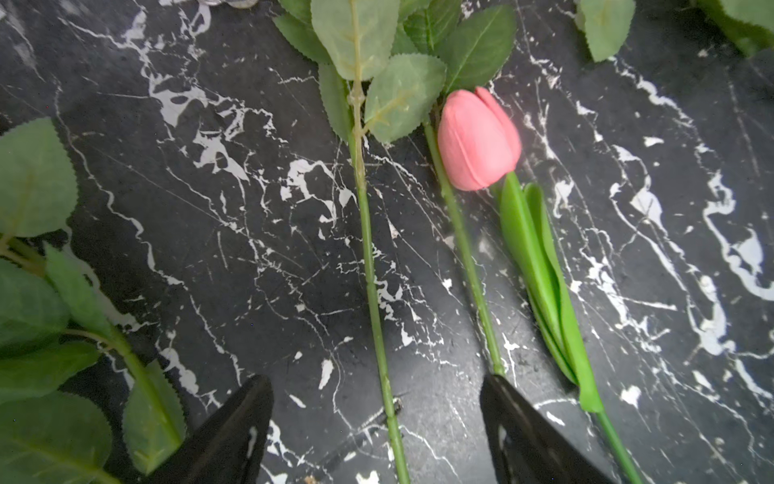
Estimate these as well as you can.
if the hand moves 3 centimeters straight ahead, does it still fall short of the rose stem
Write 1 for yes and 0 for no.
Answer: 1
Check the distance from my fingertips to the pink tulip. Measure in cm.
Answer: 10.6
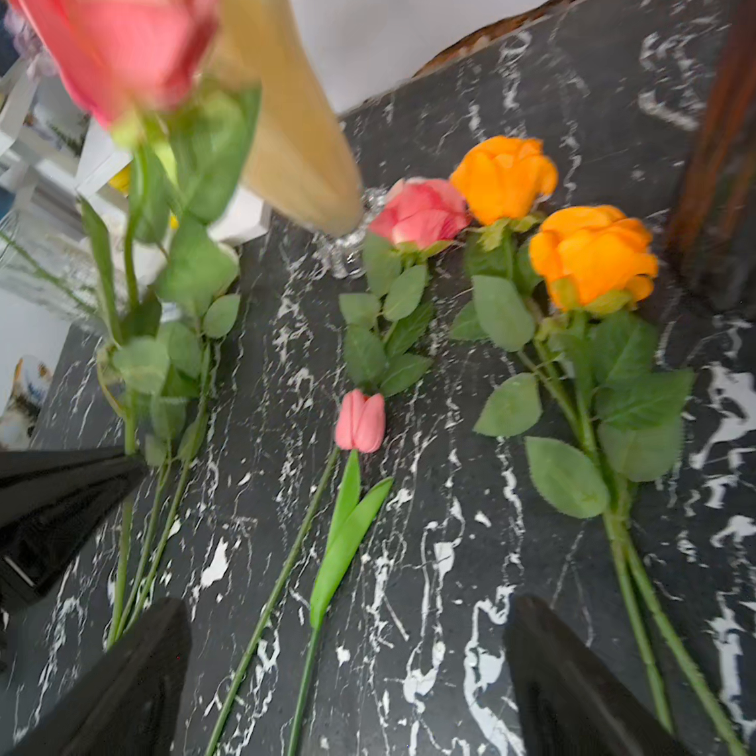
if the hand moves 51 centimeters straight ahead, does it still fall short of the pink tulip bud
Write 1 for yes and 0 for no.
Answer: 0
